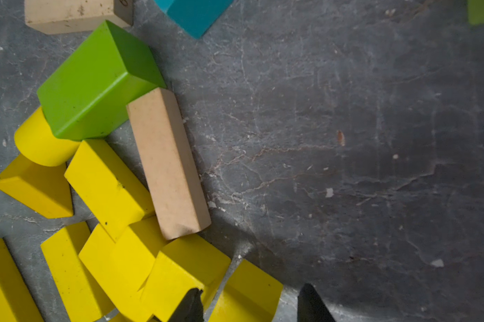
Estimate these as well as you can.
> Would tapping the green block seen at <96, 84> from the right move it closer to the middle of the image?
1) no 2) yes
1)
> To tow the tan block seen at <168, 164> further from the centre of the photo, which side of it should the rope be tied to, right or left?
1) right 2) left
2)
